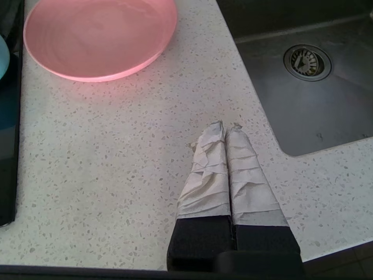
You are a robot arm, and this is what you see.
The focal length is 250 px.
The depth of the pink plate @ column 99, row 37 exceeds that of pixel column 92, row 177 by 94 mm.
The z-distance from the camera to pixel column 112, row 144 is 292 mm.
Seen from the camera, pixel column 25, row 167 lies at a depth of 283 mm.
Relative to pixel column 30, row 158, pixel column 200, row 66 is further back by 51 mm.
From the camera's viewpoint, the closer of pixel column 4, row 181 and pixel column 346, row 137 is pixel column 4, row 181.
Measured point to point, pixel column 25, row 167 and the pink plate @ column 99, row 37 are 205 mm apart.
Measured in 3D, the distance from pixel column 4, row 181 to pixel column 200, row 66 is 263 mm.
Measured in 3D, the distance from pixel column 346, row 137 to pixel column 30, row 158 is 560 mm.
